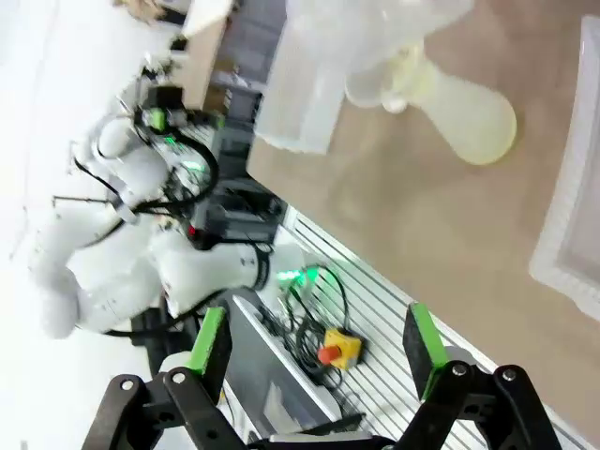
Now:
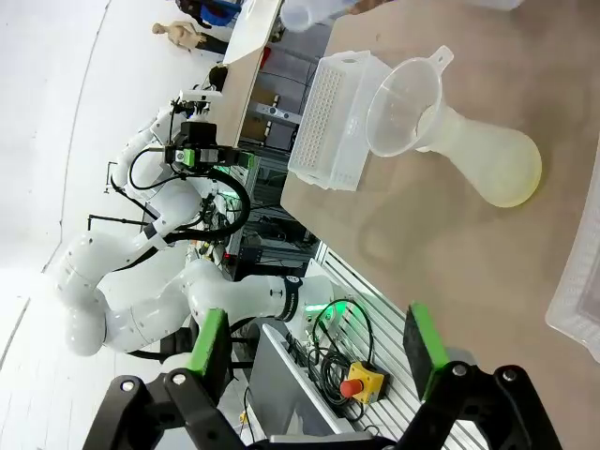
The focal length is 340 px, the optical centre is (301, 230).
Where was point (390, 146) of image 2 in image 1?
[368, 100]
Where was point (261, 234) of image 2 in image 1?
[225, 207]
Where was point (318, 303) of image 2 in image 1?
[290, 269]
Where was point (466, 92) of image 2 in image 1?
[438, 53]
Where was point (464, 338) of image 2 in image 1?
[444, 296]
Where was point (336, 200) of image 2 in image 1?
[304, 164]
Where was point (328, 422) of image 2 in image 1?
[308, 393]
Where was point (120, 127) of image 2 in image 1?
[80, 106]
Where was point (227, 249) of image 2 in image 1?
[192, 223]
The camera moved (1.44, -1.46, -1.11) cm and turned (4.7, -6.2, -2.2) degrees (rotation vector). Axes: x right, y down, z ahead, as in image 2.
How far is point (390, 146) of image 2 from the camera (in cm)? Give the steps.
In image 1: (368, 100)
Lens distortion: too large to triangulate
Depth ~ 31.1 cm
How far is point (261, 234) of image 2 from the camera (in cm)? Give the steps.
In image 1: (225, 207)
Lens distortion: small
Corrected for the turn = (225, 207) rotated by (-4.7, 6.2, 2.2) degrees = (263, 233)
Disparity in x = 263 - 261 = 2 px, too small to triangulate
Depth ~ 235.2 cm
